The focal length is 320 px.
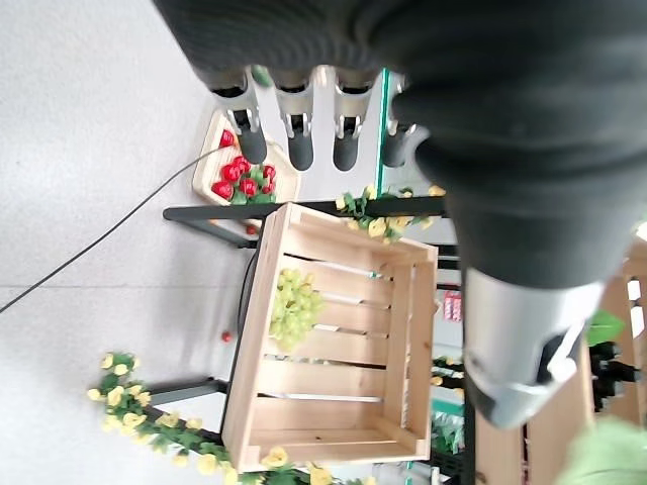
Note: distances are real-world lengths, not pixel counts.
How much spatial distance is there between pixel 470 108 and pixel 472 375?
7.6 cm

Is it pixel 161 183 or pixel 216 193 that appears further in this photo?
pixel 216 193

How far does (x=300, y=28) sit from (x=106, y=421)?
835 millimetres

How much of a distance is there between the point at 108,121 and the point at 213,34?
0.930 meters

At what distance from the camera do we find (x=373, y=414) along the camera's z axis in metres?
0.645

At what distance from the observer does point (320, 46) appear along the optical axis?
67 millimetres

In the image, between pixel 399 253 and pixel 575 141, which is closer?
pixel 575 141

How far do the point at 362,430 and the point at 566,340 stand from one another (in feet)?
2.039

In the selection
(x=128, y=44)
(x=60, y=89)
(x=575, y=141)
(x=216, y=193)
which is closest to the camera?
(x=575, y=141)

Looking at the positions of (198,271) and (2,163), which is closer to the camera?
(2,163)

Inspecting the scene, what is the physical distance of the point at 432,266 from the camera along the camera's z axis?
0.647 m

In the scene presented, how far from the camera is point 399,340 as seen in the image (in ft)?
2.185

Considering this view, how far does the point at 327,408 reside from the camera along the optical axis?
1.990 feet

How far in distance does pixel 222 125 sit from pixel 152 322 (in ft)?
2.214

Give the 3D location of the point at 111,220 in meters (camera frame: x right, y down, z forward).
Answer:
(-0.543, -0.103, 0.788)

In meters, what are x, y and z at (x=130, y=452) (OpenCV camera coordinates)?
(-0.517, 0.491, 0.824)

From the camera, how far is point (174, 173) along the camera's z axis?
0.937 m

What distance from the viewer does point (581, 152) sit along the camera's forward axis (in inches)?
1.97

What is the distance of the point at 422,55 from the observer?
0.179 feet

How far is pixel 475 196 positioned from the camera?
0.204 ft

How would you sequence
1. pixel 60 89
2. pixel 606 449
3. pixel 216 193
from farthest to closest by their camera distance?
1. pixel 216 193
2. pixel 60 89
3. pixel 606 449

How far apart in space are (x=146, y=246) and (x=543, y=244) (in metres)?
0.970

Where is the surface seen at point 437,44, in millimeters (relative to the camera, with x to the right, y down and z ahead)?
(17, -36, 52)
